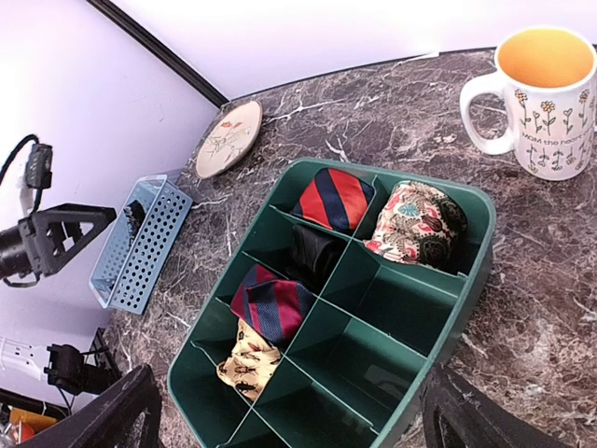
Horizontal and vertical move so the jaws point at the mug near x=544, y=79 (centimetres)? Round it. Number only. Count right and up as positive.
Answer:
(23, 12)
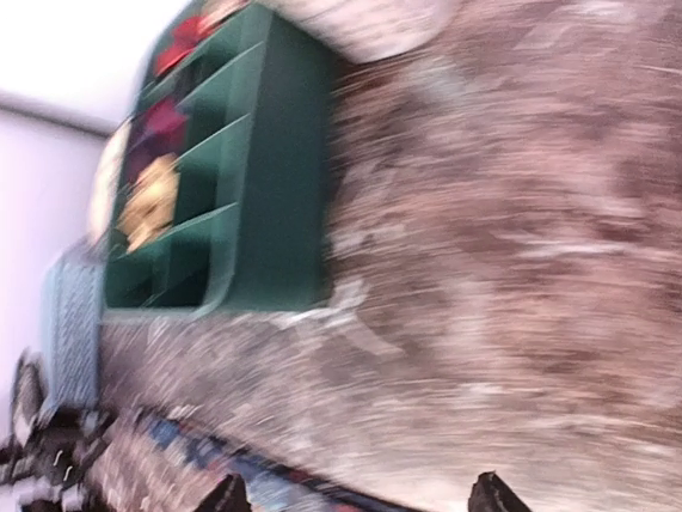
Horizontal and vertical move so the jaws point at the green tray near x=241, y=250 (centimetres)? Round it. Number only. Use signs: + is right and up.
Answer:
(-6, 2)
